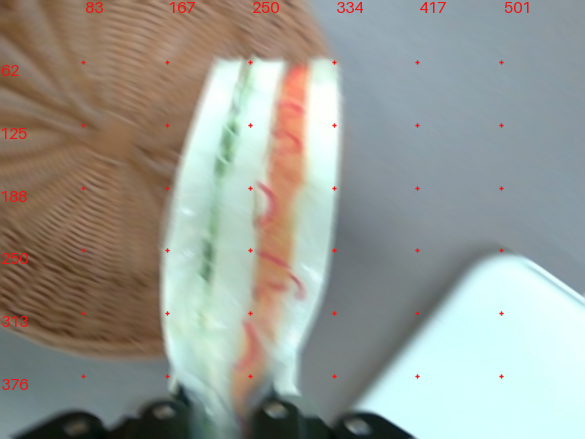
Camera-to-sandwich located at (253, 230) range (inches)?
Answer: 5.5 inches
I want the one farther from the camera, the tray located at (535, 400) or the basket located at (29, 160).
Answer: the tray
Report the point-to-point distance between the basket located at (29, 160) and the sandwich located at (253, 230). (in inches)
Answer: 10.5 inches
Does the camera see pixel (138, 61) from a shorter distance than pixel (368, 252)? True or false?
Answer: true
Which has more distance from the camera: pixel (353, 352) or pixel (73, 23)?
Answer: pixel (353, 352)
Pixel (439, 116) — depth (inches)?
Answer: 13.5 inches
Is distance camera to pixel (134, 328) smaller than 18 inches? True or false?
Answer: true
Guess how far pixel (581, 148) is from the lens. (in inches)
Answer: 13.8 inches
